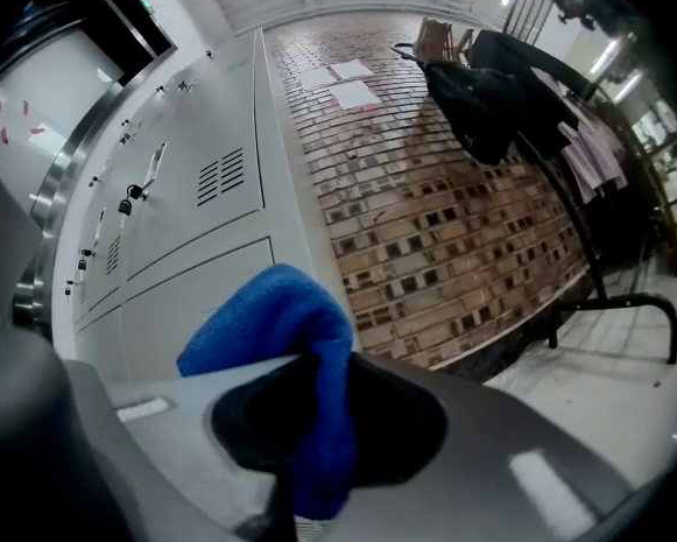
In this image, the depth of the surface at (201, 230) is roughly 16 cm.
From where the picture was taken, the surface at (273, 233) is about 14 cm away.
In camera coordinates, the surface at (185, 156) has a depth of 19 cm.
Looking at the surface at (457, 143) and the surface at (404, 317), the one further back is the surface at (457, 143).
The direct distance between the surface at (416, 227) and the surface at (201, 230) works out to 60 cm.
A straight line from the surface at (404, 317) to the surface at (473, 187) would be 59 cm long.
